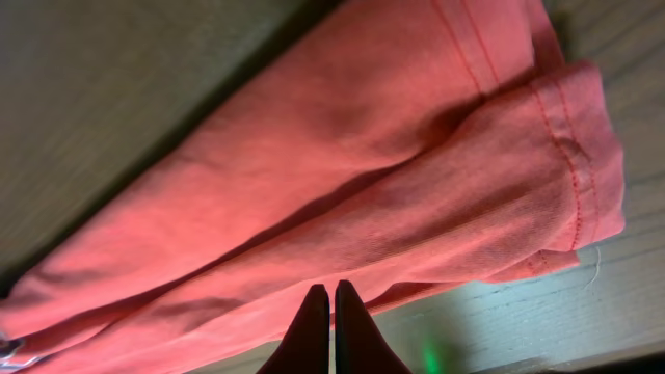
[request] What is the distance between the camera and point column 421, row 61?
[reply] About 10.7 cm
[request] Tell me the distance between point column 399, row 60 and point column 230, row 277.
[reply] About 12.6 cm
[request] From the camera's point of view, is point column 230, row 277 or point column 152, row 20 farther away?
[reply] Point column 230, row 277
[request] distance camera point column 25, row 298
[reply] About 19.6 cm
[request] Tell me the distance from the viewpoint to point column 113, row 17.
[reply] About 11.9 cm
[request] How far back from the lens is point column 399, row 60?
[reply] About 10.7 cm
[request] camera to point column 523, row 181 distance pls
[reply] About 11.7 cm
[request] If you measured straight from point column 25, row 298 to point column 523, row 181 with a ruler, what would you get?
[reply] About 26.7 cm
